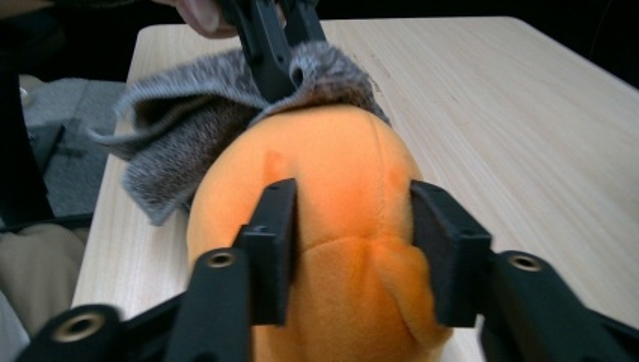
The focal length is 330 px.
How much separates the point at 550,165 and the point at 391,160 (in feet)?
0.910

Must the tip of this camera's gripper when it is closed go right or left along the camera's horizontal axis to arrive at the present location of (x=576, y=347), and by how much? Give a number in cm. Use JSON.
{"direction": "right", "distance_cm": 2.8}

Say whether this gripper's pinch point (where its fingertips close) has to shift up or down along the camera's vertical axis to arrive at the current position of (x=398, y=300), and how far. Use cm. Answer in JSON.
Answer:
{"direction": "down", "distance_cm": 2.3}

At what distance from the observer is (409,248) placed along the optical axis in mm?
88

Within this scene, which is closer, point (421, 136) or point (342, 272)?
point (342, 272)

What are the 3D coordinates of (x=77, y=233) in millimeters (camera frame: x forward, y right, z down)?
(311, -231, 50)

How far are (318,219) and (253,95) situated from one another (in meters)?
0.082

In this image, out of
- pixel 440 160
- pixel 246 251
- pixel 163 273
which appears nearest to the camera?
pixel 246 251

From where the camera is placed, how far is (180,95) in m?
0.154

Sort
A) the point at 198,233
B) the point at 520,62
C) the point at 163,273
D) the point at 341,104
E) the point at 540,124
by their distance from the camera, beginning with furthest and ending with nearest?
the point at 520,62
the point at 540,124
the point at 163,273
the point at 341,104
the point at 198,233

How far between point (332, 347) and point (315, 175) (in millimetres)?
44

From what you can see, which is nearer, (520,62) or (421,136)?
(421,136)

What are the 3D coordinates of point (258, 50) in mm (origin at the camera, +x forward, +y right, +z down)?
(139, -26, -55)

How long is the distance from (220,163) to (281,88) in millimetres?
44

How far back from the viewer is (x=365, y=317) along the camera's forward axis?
0.258 feet

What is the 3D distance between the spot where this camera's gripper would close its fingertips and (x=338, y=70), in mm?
53

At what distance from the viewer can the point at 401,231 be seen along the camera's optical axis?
9.0 cm

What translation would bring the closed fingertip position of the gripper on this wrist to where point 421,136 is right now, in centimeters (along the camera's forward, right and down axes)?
(20.2, 8.9, -4.9)

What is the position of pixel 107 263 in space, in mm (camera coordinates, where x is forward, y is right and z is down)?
(204, -132, 52)

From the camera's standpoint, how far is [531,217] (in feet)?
0.833

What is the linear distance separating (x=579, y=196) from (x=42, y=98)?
1.822m

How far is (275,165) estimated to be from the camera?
0.325 ft

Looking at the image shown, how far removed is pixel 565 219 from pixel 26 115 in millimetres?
1752

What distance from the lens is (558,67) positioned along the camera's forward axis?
0.443m

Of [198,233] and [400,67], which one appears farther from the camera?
[400,67]

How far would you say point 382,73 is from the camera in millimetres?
393

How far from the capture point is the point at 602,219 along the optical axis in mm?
259
